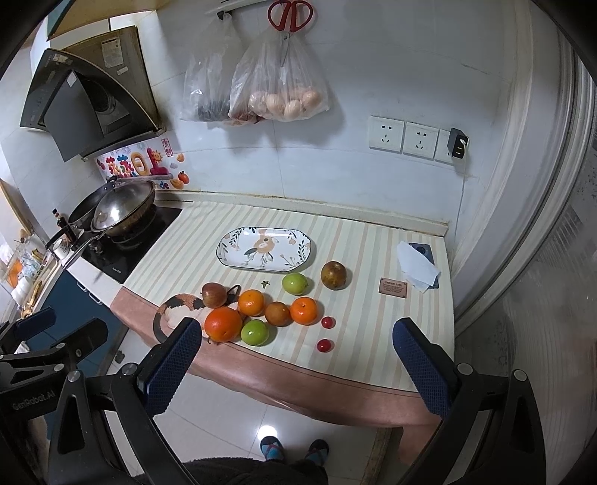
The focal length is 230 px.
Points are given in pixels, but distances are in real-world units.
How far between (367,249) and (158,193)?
38.00 inches

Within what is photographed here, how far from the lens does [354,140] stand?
1.772 ft

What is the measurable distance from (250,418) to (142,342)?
0.918 metres

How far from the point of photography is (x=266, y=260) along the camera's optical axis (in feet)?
2.088

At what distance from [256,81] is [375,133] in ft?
1.031

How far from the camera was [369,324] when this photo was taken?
0.488 m

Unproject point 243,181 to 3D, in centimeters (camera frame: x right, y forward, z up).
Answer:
(-18.9, 76.5, 25.3)

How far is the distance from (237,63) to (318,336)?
2.132ft

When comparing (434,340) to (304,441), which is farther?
(304,441)

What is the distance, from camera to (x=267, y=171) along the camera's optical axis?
705 mm

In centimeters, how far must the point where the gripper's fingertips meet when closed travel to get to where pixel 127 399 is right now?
9.9

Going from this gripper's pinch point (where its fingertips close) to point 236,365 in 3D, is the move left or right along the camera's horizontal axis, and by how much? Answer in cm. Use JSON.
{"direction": "left", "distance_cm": 13.3}

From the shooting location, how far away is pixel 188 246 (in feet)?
2.347

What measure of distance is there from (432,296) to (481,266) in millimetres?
198

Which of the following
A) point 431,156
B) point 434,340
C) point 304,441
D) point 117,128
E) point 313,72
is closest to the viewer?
point 313,72

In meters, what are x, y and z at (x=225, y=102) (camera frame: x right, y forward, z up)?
(-0.174, 0.456, 0.369)

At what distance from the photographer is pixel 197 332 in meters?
0.108

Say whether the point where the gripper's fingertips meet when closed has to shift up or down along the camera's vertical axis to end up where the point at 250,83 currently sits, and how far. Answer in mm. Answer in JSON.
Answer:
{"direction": "up", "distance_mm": 424}

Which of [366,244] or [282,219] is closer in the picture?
[366,244]

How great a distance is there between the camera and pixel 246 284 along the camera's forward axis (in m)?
0.595

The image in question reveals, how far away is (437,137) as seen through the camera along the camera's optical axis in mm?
441

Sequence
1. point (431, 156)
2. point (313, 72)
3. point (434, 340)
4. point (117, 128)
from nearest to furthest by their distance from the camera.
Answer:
point (313, 72) → point (434, 340) → point (431, 156) → point (117, 128)

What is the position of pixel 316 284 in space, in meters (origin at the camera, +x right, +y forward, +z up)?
(0.050, 0.577, -0.077)

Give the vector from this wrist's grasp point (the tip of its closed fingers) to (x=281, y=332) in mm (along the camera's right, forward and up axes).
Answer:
(-37, 368, -140)

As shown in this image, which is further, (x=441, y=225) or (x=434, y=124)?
(x=441, y=225)

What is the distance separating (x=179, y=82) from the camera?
506 mm

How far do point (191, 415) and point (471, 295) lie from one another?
1434 millimetres
